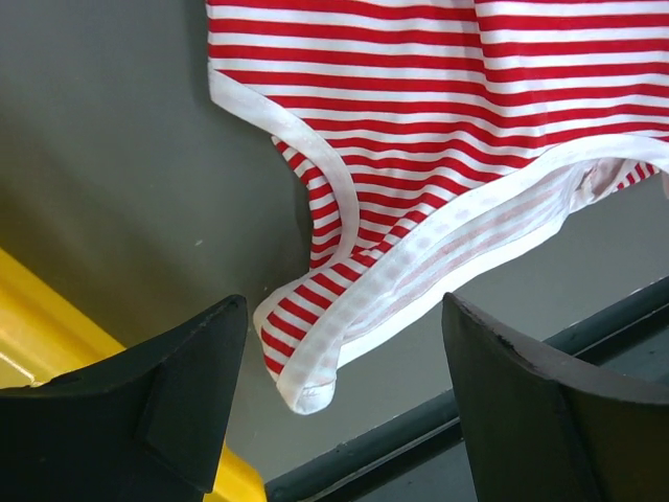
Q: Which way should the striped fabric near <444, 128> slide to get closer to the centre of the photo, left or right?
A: Left
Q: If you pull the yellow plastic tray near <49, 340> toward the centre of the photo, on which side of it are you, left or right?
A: Right
